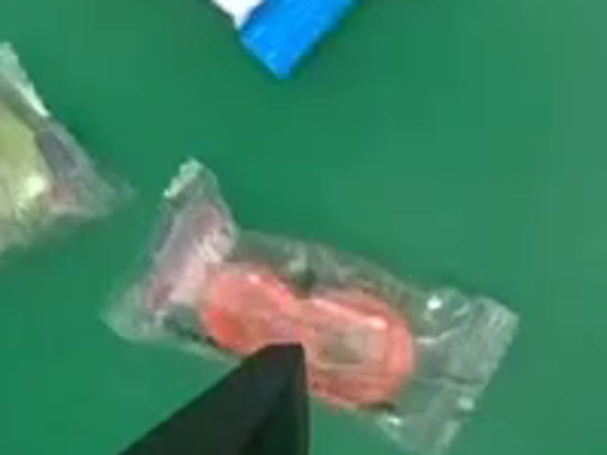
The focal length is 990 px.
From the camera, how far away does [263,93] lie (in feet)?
0.636

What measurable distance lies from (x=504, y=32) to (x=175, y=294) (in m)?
0.083

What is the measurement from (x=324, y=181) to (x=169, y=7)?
44 millimetres

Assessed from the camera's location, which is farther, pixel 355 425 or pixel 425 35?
pixel 355 425

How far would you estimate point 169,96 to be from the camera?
0.642 feet

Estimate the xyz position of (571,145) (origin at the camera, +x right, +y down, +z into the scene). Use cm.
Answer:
(5.3, -1.6, 19.2)

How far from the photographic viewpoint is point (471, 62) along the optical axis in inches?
7.43

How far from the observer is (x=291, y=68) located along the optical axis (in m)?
0.188

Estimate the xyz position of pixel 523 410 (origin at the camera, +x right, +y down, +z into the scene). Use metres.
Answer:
(0.047, 0.039, 0.210)

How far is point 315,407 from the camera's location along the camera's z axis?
214 mm

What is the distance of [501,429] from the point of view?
212 mm

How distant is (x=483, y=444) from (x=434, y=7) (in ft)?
0.306

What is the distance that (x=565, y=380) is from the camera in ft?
0.679

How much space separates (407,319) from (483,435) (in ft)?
0.105

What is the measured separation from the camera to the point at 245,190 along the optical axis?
0.200 meters

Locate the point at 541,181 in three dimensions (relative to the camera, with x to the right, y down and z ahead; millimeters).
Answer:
(47, -9, 194)

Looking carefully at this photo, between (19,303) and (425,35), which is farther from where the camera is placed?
(19,303)

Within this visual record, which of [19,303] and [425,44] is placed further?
[19,303]

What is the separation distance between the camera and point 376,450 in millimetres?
215

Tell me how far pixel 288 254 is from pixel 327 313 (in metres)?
0.015
